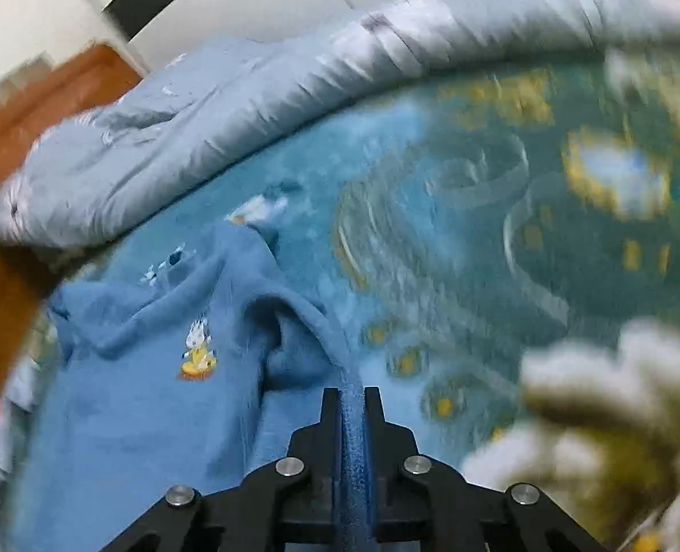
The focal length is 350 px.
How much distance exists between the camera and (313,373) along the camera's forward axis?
174 mm

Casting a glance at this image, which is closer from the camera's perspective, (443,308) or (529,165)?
(443,308)

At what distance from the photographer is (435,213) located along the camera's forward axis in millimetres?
222

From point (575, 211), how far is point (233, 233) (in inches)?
9.16

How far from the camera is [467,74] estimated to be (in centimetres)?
33.6

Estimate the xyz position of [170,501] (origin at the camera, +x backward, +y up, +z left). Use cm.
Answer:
(-6.0, -5.0, 3.9)

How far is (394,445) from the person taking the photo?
0.295 feet

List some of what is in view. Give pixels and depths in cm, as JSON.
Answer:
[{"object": "shirt", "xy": [147, 401], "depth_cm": 23.8}]

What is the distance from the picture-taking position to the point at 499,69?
0.319m

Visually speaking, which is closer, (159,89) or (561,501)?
(561,501)

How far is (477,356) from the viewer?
148mm

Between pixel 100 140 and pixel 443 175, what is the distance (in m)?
0.882

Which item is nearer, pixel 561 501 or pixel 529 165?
pixel 561 501

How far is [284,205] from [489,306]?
22.4 cm

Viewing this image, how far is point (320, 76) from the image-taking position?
15.35 inches

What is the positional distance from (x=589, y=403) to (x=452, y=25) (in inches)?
15.63

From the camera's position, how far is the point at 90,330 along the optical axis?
311 mm

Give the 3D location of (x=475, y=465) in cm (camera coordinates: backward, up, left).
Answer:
(-11.6, -7.4, -5.4)
